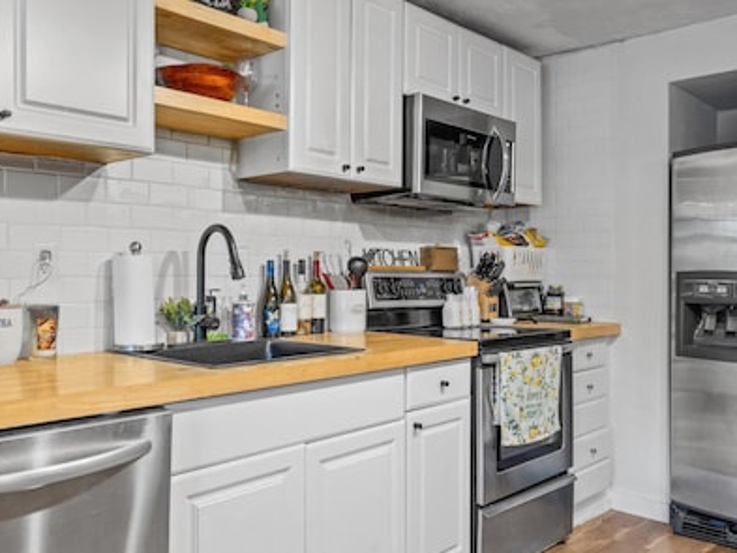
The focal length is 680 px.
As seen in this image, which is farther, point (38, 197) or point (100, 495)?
point (38, 197)

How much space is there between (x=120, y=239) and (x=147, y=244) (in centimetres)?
10

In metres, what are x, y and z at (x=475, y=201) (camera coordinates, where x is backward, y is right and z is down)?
(-3.28, 0.51, -0.36)

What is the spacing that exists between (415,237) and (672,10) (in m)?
1.61

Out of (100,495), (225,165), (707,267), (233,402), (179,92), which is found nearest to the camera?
(100,495)

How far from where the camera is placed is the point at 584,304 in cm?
387

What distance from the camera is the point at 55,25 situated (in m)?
1.76

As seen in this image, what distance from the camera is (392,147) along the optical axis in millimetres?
2891

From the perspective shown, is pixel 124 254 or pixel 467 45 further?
pixel 467 45

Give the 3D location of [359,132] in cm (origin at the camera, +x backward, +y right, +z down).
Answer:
(-273, -4, -58)

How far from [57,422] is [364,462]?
1026 millimetres

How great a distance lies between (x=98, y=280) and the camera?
2.22 meters

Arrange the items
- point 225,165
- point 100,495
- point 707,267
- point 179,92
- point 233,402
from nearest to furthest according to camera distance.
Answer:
point 100,495 < point 233,402 < point 179,92 < point 225,165 < point 707,267

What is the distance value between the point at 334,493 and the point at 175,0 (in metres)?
1.62

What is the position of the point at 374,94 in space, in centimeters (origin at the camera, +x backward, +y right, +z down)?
(-279, 2, -75)

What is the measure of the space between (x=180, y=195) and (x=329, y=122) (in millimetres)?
628

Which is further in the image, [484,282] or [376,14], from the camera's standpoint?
[484,282]

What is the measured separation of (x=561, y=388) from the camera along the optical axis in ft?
10.0

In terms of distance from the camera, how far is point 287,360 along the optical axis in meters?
1.93

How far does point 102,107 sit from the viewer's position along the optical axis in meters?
1.86

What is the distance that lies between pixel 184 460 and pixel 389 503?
33.0 inches

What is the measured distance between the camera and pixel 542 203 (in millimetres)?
3987

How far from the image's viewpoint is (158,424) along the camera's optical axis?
61.4 inches
